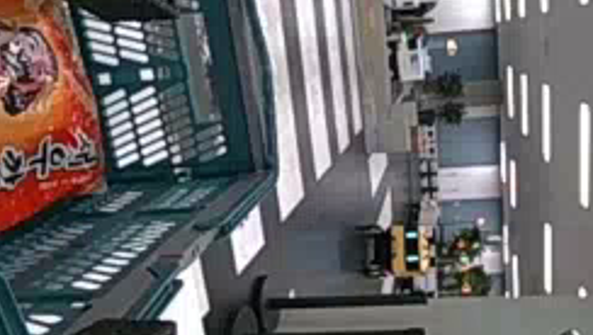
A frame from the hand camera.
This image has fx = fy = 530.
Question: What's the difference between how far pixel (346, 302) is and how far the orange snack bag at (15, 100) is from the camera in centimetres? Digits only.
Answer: 247

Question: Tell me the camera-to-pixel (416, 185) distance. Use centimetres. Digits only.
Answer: 1134

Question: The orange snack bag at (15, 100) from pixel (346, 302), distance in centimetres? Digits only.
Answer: 262

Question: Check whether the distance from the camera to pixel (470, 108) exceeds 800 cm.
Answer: Yep

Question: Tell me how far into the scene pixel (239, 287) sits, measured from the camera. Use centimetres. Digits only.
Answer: 264

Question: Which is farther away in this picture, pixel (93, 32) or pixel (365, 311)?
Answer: pixel (365, 311)

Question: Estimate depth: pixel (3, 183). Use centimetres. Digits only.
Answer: 34

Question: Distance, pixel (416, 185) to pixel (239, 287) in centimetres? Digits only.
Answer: 919

